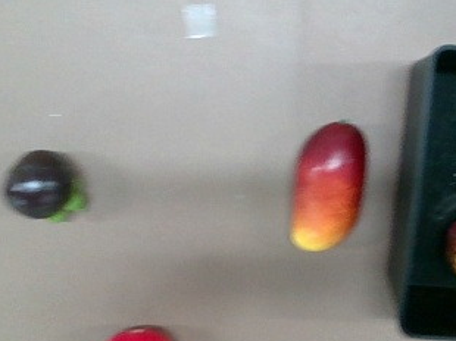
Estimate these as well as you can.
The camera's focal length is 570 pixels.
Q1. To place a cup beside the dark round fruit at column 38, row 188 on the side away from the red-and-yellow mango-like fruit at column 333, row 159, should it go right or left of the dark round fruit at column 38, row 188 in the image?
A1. Left

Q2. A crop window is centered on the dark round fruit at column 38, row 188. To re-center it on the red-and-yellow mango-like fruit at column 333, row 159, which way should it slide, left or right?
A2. Right

